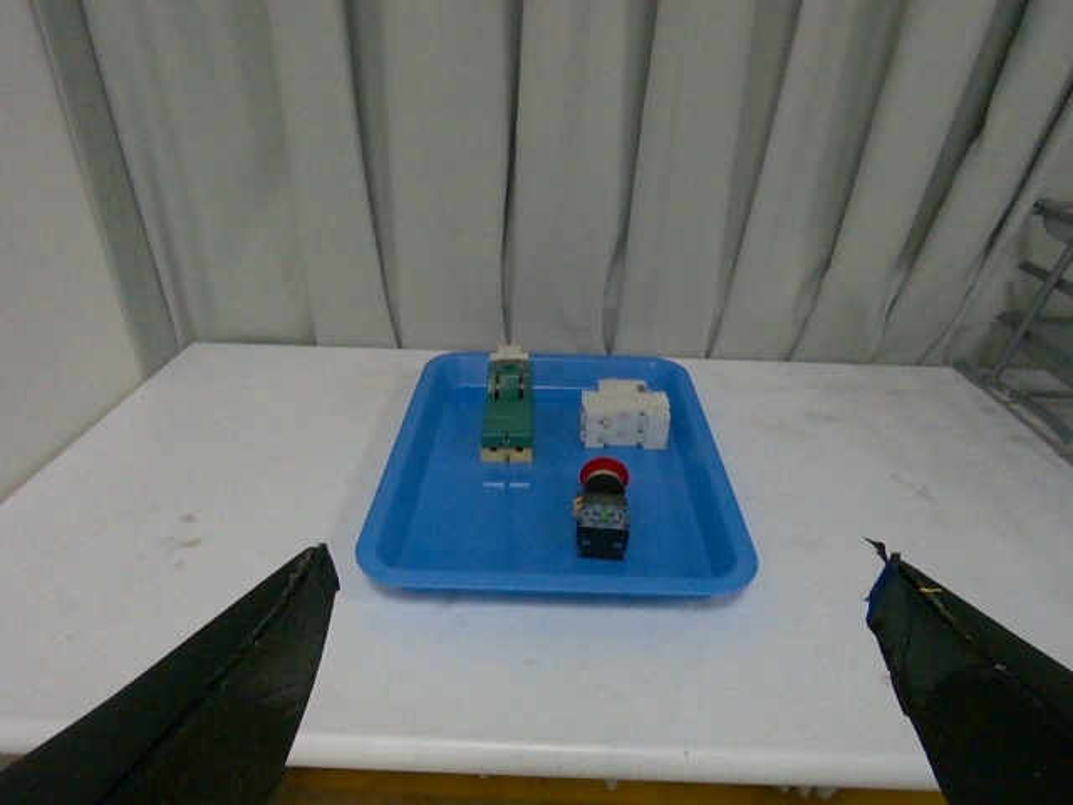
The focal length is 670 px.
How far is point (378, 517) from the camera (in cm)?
45.7
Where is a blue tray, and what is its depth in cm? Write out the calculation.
Location: (456, 524)
Opposite edges: (386, 470), (726, 478)
Apparent size = √((726 - 386)² + (478 - 470)²) = 340 px
Actual size ≈ 25.8 cm
Distance from the camera = focal length · actual size / apparent size = 670 · 25.8 / 340 = 50.8 cm
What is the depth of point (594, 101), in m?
0.588
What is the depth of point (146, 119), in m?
0.614
